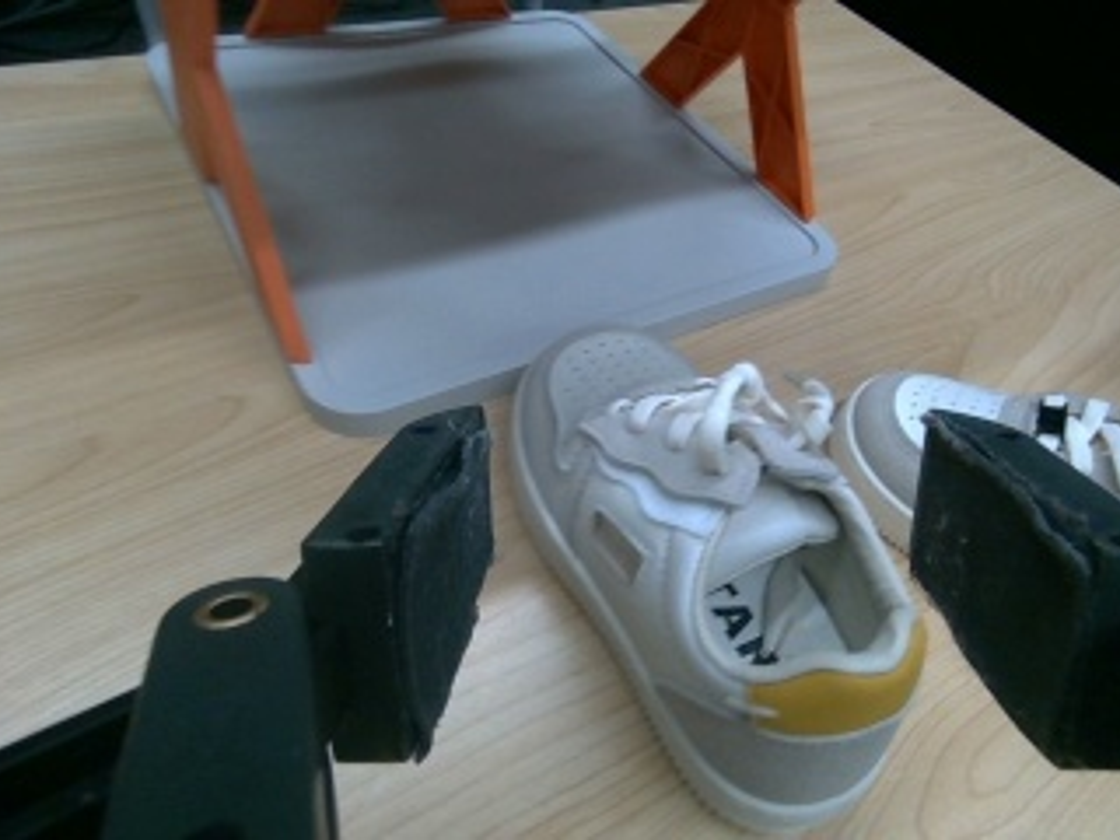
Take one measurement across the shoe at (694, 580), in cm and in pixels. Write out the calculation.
Actual span ~ 7.7 cm
Endpoints: (599, 628), (855, 500)
Span in the image = sqrt((855 - 599)**2 + (628 - 500)**2) = 286 px
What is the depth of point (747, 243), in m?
0.345
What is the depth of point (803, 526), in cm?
19.3
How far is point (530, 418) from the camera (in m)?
0.235
